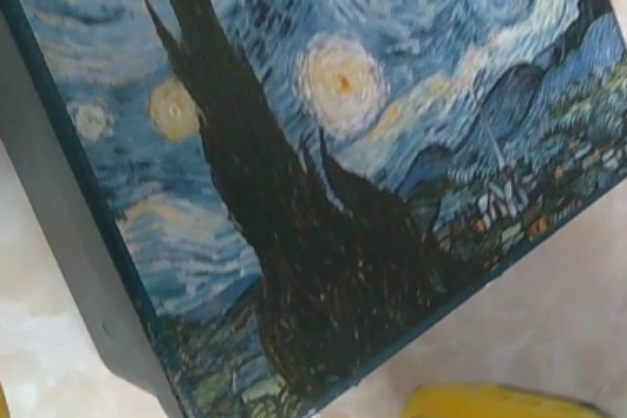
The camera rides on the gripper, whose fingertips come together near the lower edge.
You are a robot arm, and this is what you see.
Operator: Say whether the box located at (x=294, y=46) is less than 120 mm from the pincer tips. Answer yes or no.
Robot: yes
